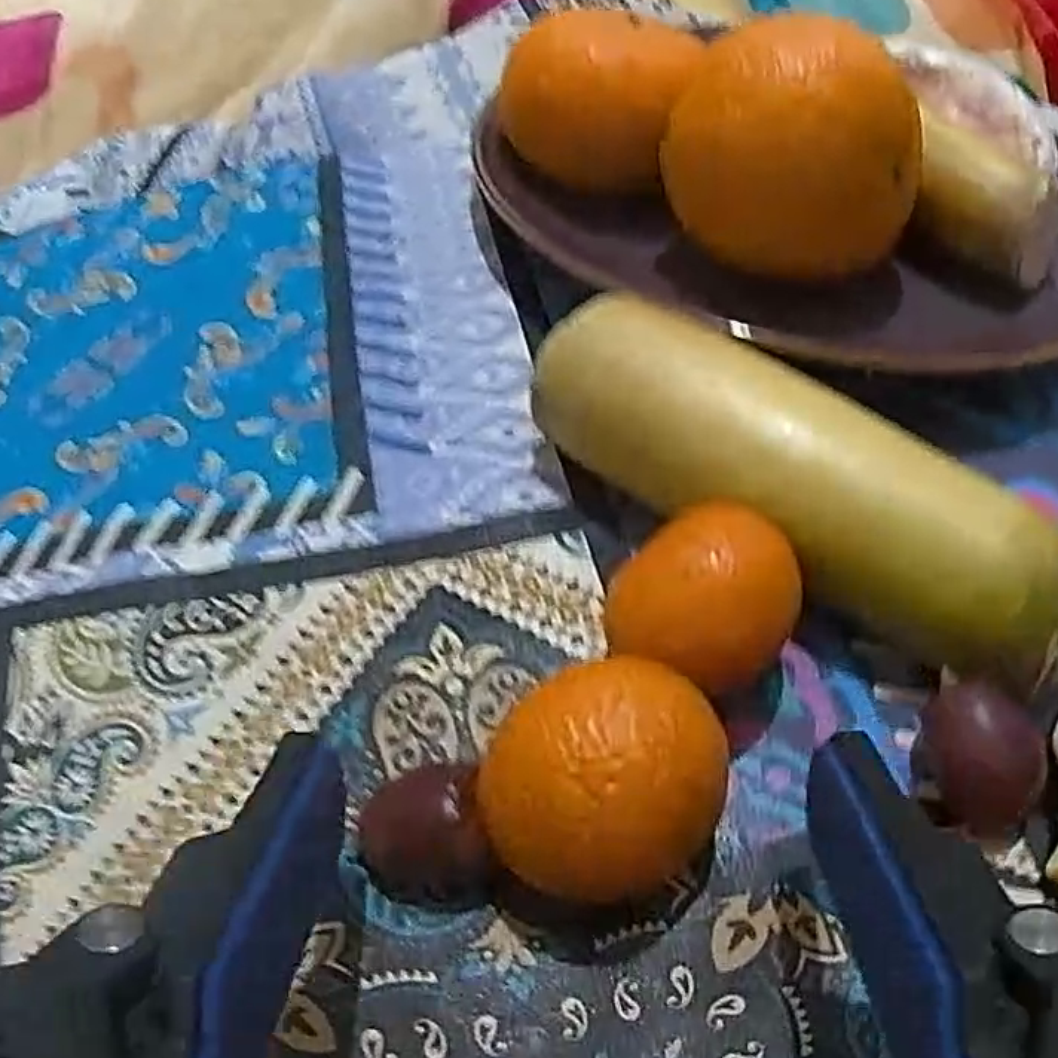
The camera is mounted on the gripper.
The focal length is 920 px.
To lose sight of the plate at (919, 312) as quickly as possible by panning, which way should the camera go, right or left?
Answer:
left
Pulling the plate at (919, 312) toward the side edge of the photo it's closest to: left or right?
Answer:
right
